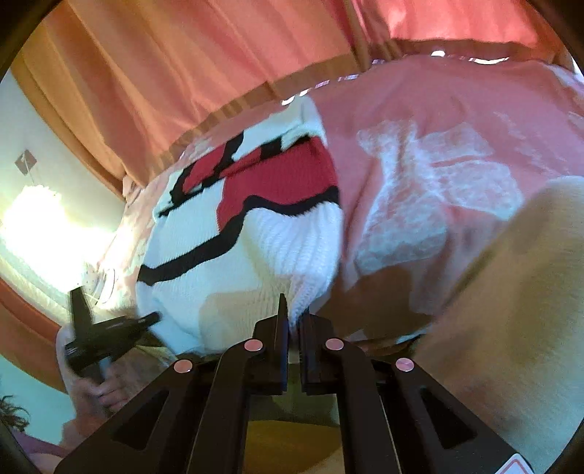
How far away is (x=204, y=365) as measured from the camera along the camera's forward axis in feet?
0.228

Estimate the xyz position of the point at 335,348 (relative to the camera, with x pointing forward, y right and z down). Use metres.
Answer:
(0.076, 0.017, 0.038)

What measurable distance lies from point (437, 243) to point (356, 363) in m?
0.194

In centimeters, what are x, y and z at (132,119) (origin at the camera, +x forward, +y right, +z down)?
(56.3, -54.4, -43.3)

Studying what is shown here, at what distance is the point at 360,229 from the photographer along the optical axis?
239 millimetres

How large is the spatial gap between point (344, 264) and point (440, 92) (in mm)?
447

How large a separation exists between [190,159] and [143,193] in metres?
0.284

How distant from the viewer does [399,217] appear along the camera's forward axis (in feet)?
0.741

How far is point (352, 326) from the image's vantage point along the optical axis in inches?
9.52

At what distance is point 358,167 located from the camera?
299mm

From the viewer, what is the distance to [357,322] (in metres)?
0.240

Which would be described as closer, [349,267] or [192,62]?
[349,267]

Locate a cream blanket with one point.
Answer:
(511, 292)

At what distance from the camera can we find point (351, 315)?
242 millimetres

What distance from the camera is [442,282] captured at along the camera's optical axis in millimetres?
201

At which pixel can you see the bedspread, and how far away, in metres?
(438, 175), 0.229 metres

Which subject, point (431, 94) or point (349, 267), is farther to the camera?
point (431, 94)

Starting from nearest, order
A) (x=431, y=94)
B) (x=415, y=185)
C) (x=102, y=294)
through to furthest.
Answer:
(x=415, y=185)
(x=431, y=94)
(x=102, y=294)

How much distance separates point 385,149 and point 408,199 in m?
0.110
